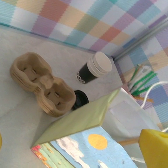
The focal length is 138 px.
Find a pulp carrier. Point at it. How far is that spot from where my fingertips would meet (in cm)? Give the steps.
Where the fingertips would meet: pixel (70, 136), depth ≈ 9.3 cm
Pulp carrier: pixel (43, 84), depth ≈ 39.9 cm
Ahead = object depth − fingertip depth = 39.9 − 9.3 = 30.6 cm
Right of the fingertips ≈ -7.5 cm
Down from the fingertips ≈ -3.5 cm
Total distance = √(ahead² + right² + down²) = √(30.6² + (-7.5)² + (-3.5)²) = 31.7 cm
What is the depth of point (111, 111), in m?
0.303
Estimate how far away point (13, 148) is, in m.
0.350
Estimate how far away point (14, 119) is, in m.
0.385
